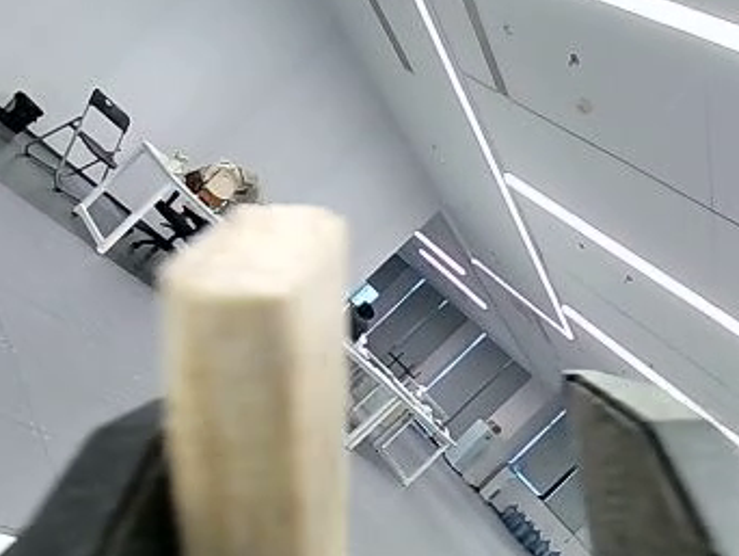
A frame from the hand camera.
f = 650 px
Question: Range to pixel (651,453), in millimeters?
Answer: 65 mm

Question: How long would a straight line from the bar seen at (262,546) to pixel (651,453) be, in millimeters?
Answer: 41 mm

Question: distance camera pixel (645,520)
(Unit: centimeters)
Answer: 6.7 cm

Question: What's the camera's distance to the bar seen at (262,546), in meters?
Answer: 0.061 m

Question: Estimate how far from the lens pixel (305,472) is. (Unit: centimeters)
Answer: 6.1 cm

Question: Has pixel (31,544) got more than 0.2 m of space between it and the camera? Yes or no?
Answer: no

